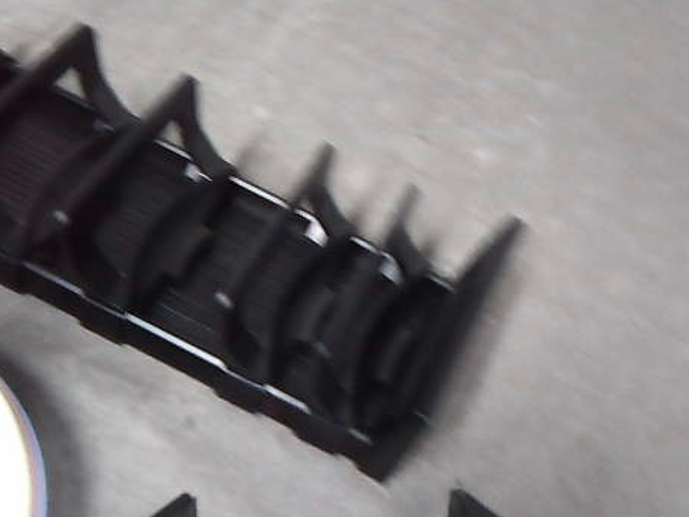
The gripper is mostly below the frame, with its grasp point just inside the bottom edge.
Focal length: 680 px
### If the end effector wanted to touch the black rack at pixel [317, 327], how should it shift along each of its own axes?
0.1 inches to the left; 1.6 inches down; 8.8 inches forward

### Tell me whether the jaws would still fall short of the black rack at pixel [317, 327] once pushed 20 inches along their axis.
no

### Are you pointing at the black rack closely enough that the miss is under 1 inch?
no

